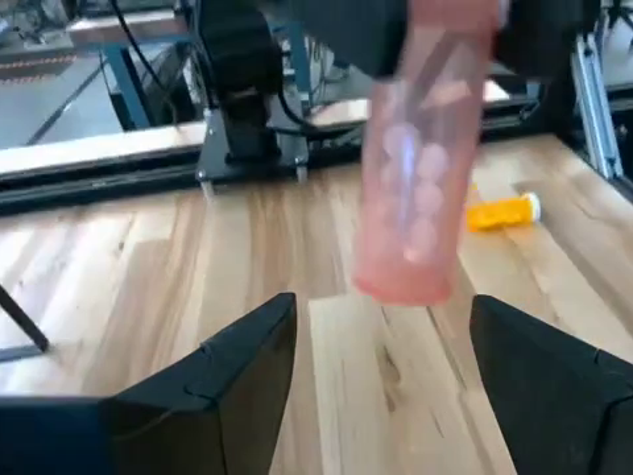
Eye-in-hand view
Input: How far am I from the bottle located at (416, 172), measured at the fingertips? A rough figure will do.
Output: 4 cm
